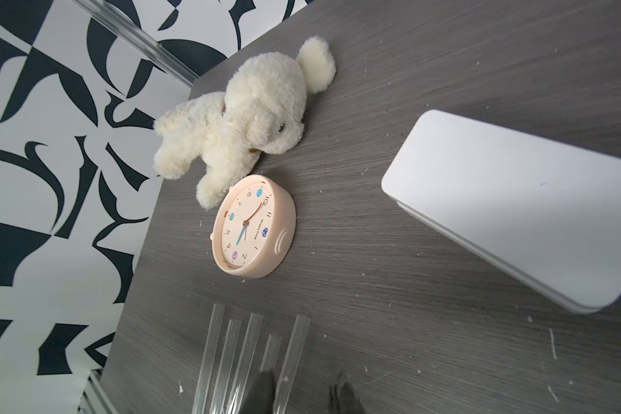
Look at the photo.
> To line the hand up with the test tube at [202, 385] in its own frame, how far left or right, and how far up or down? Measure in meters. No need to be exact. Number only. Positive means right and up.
-0.14, -0.25
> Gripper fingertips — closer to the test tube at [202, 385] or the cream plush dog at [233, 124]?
cream plush dog
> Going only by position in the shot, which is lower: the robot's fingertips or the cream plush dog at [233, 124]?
the robot's fingertips
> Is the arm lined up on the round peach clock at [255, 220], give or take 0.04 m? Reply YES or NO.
NO
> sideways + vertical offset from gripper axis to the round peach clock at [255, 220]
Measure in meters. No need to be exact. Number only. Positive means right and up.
-0.07, -0.06
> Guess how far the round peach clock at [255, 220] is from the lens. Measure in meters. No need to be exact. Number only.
0.34
